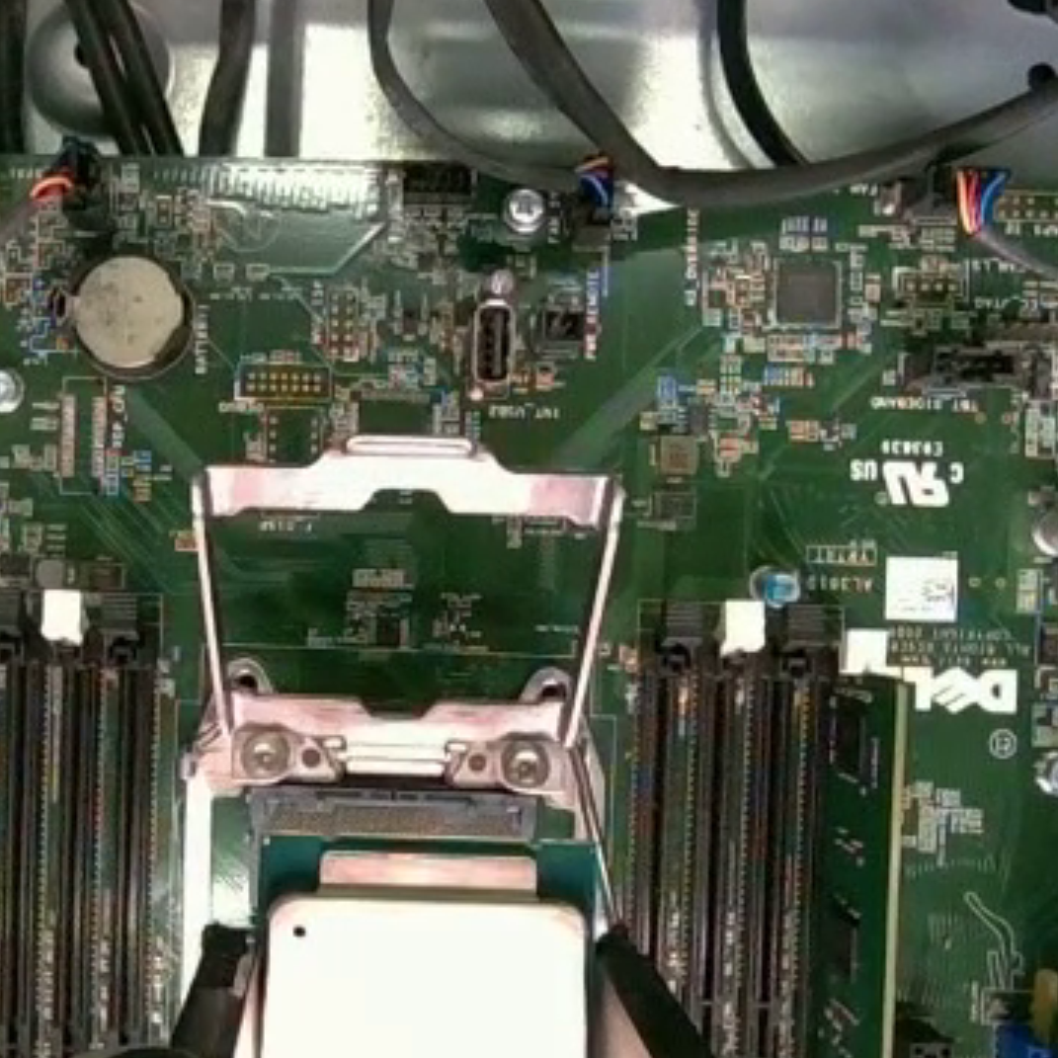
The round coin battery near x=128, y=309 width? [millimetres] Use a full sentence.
The round coin battery near x=128, y=309 measures 24 millimetres across.
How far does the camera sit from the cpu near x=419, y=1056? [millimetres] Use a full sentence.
From the lens, the cpu near x=419, y=1056 is about 148 millimetres away.
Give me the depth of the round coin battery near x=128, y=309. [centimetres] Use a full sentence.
The round coin battery near x=128, y=309 has a depth from the camera of 21.1 centimetres.
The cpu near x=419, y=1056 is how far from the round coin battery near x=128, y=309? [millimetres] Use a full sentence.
Between the round coin battery near x=128, y=309 and the cpu near x=419, y=1056, the distance is 135 millimetres.
